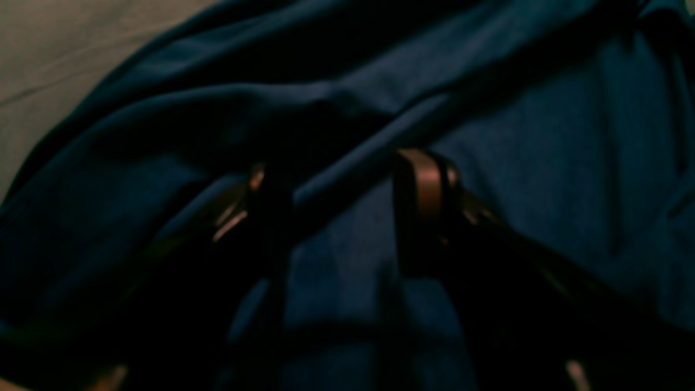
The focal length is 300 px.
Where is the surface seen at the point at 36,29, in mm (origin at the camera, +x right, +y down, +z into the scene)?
(-154, -83, 139)

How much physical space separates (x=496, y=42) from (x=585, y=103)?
0.058m

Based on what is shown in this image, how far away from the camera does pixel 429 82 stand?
0.146 metres

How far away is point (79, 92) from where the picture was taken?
136mm

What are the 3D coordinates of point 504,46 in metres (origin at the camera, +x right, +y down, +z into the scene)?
(0.082, -0.082, 0.159)

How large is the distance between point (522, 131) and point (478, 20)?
68mm

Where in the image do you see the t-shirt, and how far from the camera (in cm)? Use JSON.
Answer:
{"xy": [542, 136], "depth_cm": 15.4}

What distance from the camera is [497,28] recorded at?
16.2 cm

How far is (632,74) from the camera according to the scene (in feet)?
0.523

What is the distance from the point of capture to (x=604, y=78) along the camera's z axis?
15.8 cm

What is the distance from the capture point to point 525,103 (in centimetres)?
15.7

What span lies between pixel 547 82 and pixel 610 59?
0.039 metres

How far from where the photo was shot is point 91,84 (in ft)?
0.450

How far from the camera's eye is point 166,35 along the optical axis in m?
0.145

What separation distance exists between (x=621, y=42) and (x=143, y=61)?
252 mm
